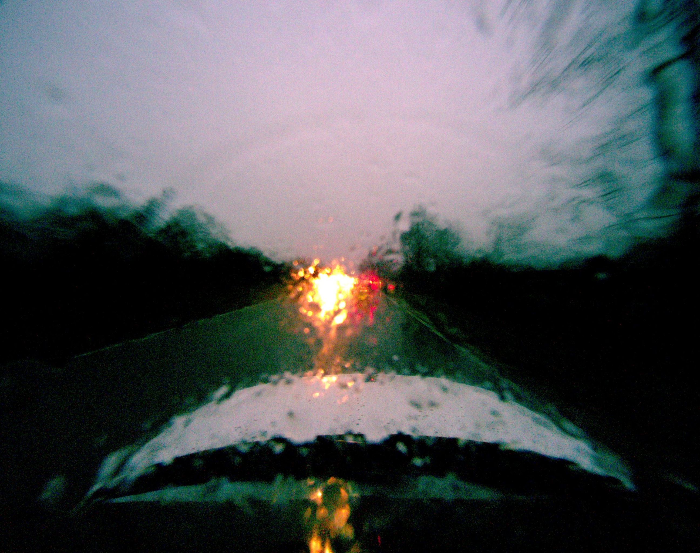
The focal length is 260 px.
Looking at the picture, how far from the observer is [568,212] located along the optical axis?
833 cm

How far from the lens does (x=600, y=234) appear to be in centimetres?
738

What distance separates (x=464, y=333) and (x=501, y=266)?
6.48 metres

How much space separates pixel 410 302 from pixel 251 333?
32.9ft

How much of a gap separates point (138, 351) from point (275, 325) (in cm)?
338

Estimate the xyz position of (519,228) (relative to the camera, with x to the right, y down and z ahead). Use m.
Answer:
(7.21, -2.01, 11.47)

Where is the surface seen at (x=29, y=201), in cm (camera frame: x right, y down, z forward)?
(-1081, -241, 871)

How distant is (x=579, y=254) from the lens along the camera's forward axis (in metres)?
6.79

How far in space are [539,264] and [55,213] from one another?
58.6 feet

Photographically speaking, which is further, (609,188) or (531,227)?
(531,227)

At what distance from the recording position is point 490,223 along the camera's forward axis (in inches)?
498

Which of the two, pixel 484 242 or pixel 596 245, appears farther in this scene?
pixel 484 242

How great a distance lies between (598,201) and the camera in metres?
7.13

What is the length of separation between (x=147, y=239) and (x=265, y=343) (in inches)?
473

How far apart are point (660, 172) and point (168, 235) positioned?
65.0 feet

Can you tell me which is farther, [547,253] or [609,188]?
[547,253]

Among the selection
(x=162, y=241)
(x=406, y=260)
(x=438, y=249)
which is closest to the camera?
(x=162, y=241)

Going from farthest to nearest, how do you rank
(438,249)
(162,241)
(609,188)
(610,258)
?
(438,249)
(162,241)
(609,188)
(610,258)

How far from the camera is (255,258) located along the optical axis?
93.7 ft

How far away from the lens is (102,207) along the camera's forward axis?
14.2 m

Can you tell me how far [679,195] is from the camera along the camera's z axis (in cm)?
435

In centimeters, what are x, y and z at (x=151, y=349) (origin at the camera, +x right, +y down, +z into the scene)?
(-440, 160, 568)

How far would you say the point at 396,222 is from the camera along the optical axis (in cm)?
2652
